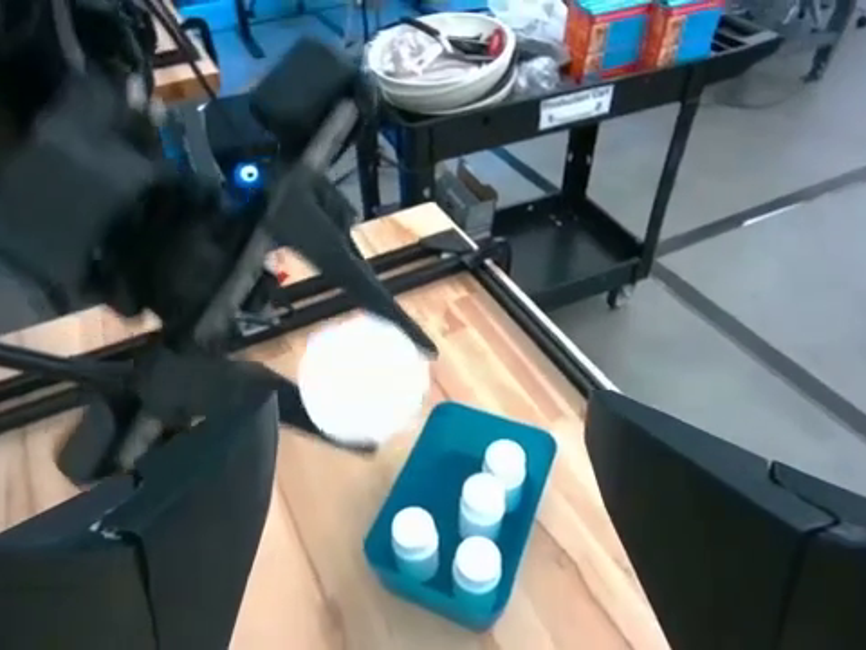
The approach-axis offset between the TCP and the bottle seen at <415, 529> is 307 mm.
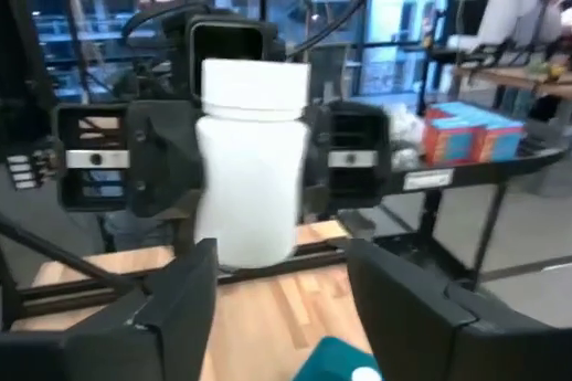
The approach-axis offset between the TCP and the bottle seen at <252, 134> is 15 mm.
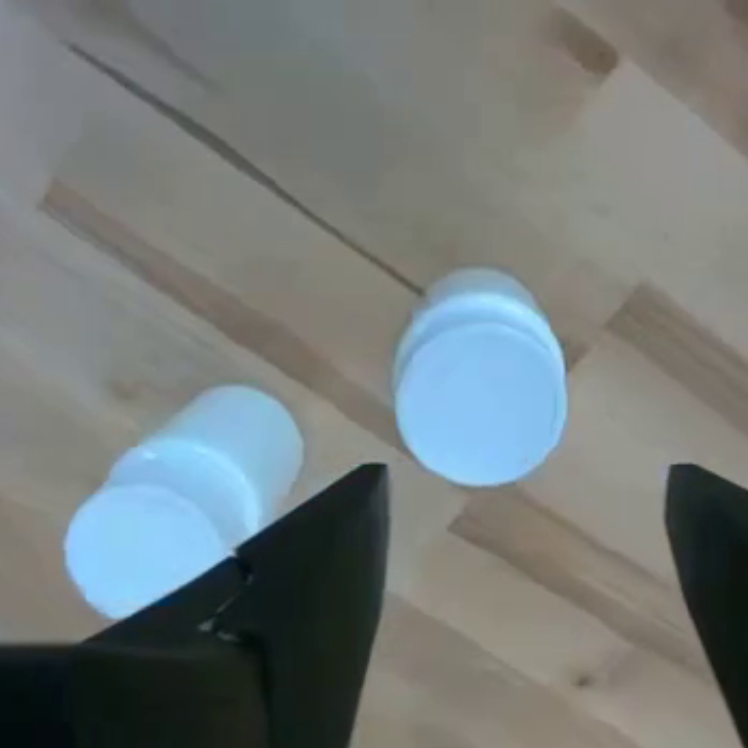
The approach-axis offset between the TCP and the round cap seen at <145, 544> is 35 mm.
